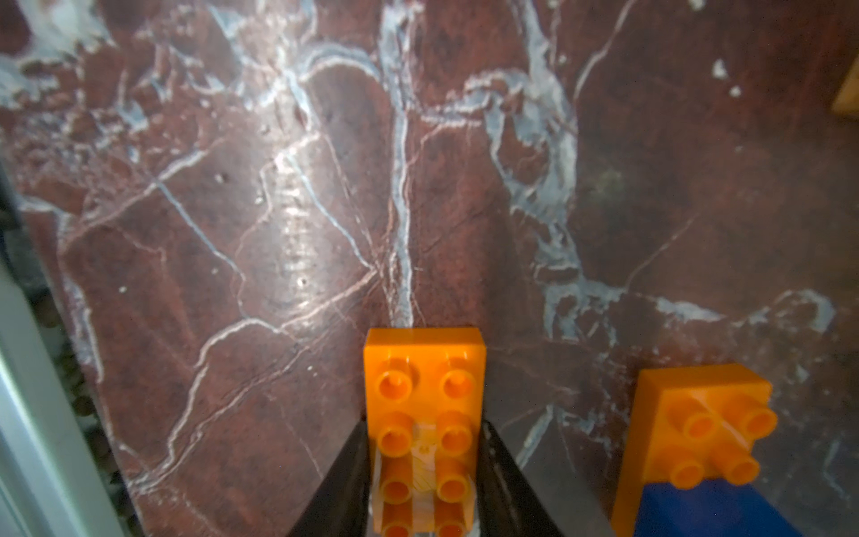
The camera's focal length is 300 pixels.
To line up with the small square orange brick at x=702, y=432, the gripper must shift right.
